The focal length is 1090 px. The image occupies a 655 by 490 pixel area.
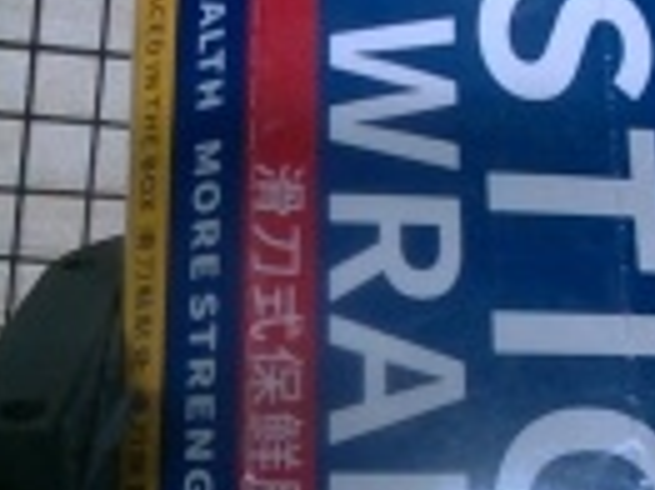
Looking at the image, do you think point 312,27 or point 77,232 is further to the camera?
point 77,232

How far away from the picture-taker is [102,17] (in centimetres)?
19.8

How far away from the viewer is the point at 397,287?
74 millimetres

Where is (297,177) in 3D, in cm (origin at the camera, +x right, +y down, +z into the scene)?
(-0.2, -0.5, 7.4)

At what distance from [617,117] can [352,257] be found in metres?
0.024

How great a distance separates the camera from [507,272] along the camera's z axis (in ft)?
0.248

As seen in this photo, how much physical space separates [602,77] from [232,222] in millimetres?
30

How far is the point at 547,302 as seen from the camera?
76 millimetres

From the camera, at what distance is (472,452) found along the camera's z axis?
0.237 feet

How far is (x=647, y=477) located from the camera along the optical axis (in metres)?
0.074

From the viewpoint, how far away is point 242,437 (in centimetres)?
7.1

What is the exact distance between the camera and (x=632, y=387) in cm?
7.6

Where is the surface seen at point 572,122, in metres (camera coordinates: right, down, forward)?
(0.018, -0.009, 0.080)

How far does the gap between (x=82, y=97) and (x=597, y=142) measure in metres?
0.136

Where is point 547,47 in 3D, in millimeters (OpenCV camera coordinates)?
(16, -15, 81)

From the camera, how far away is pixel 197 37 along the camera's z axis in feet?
0.258
